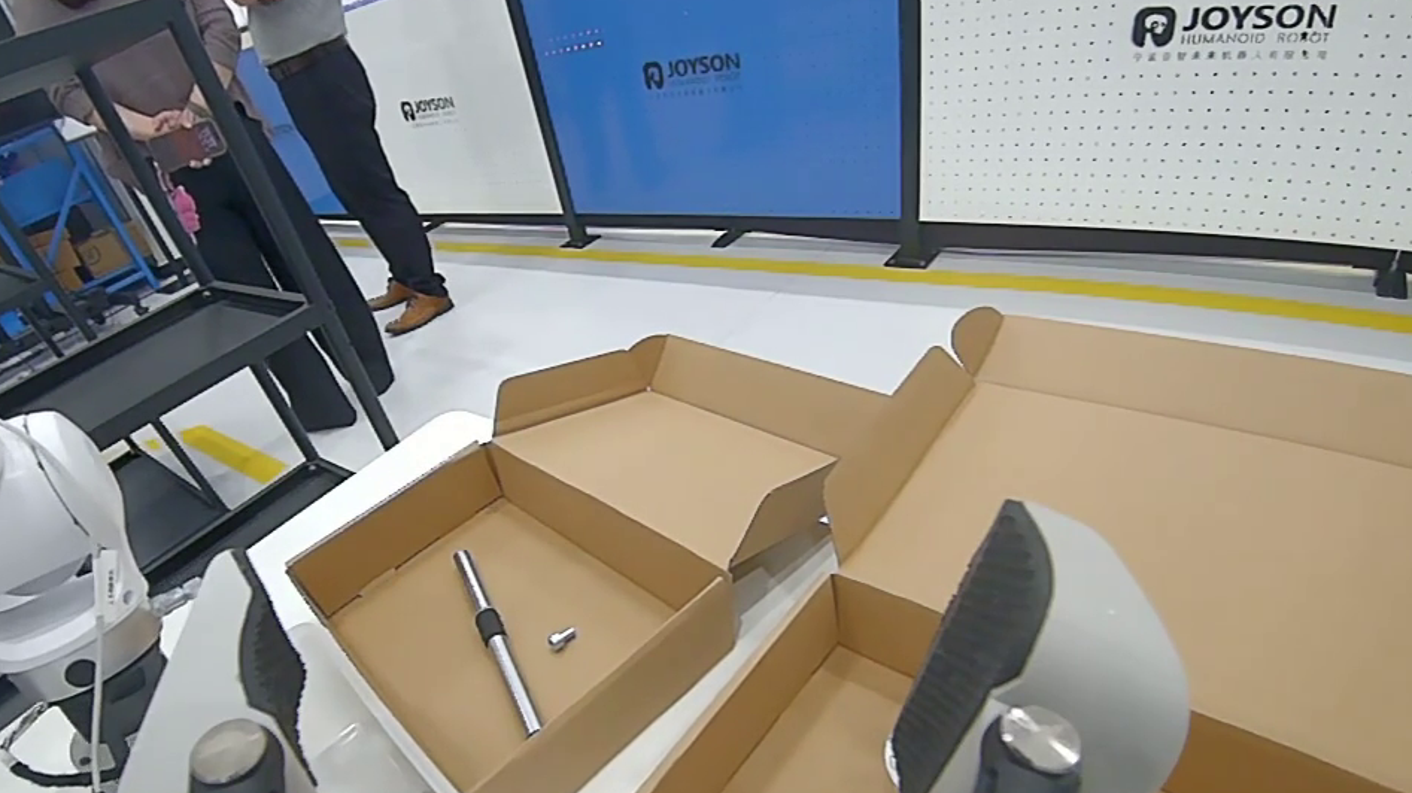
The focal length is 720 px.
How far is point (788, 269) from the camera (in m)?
2.247
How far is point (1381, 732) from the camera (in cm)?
28.9
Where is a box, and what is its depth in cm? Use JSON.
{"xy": [556, 558], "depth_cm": 60.3}
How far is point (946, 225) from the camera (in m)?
2.001
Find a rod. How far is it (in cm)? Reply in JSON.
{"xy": [491, 628], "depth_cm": 54.3}
